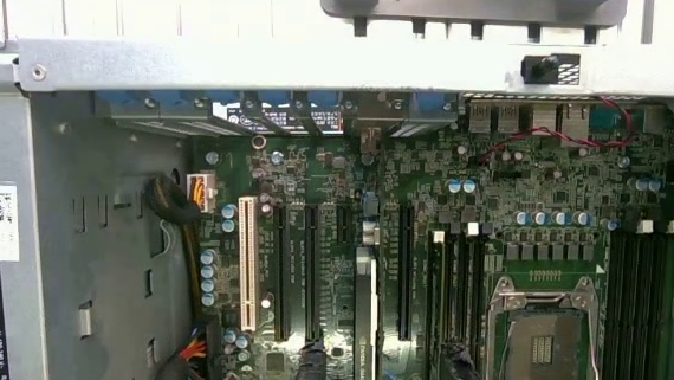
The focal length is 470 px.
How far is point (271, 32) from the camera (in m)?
0.311
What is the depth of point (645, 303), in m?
0.315
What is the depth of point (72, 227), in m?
0.179
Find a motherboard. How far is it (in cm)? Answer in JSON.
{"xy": [421, 251], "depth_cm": 30.9}
